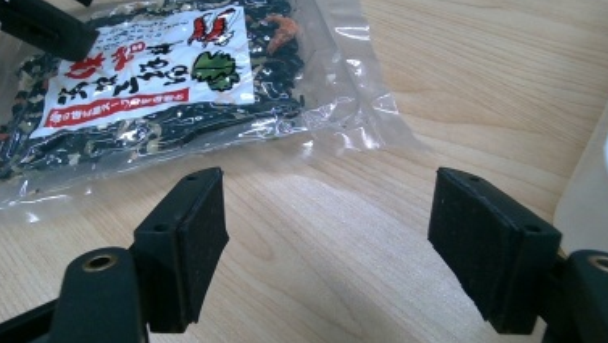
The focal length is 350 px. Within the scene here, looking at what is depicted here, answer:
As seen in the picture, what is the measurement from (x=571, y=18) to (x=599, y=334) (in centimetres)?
24.7

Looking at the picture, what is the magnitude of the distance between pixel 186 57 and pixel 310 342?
0.166 metres

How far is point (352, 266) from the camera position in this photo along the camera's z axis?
0.480ft

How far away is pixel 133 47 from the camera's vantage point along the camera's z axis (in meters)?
0.215

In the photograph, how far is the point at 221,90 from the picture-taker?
0.185m

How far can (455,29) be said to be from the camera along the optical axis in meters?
0.228

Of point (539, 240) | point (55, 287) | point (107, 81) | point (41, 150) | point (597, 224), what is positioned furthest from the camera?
point (107, 81)

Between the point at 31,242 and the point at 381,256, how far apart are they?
0.531ft

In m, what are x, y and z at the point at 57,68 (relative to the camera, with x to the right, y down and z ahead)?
(-0.149, -0.062, 0.209)

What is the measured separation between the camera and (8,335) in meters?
0.060

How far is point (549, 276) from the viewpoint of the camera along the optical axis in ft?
0.225

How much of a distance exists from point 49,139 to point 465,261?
19.9cm

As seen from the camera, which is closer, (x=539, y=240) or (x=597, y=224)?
(x=539, y=240)

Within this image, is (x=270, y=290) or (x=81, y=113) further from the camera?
(x=81, y=113)

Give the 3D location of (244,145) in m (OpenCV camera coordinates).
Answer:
(-0.032, -0.014, 0.186)

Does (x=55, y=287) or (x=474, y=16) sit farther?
(x=474, y=16)

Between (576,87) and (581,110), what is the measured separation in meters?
0.017

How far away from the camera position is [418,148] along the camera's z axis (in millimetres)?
177

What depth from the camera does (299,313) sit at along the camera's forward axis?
0.137 metres

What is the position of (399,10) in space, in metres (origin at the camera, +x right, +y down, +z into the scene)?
(0.065, -0.111, 0.244)

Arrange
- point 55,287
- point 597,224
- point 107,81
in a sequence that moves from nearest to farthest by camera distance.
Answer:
point 597,224
point 55,287
point 107,81

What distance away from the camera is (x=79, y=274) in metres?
0.061
